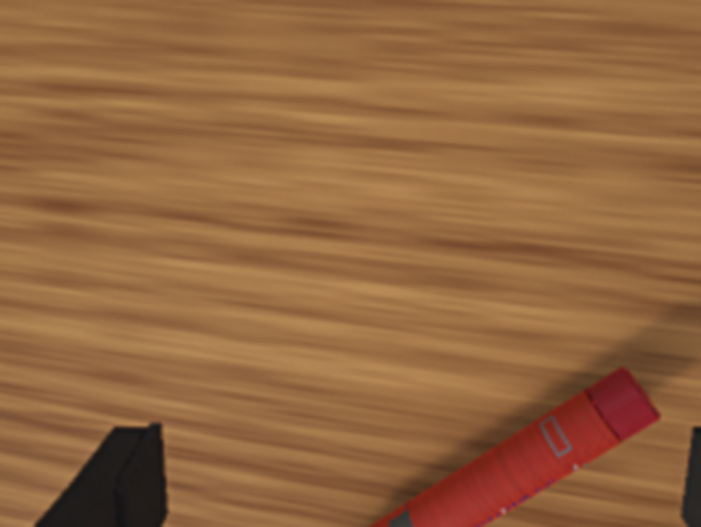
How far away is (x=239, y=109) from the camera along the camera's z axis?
0.216 meters

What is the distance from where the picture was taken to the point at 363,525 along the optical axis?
250 mm

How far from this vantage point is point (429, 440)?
0.236 meters

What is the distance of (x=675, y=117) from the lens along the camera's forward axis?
0.628 feet

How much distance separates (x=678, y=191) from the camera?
19.7cm

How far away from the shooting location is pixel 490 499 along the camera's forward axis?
21.6cm

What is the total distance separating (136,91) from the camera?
8.70 inches

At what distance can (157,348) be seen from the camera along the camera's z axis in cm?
24.6

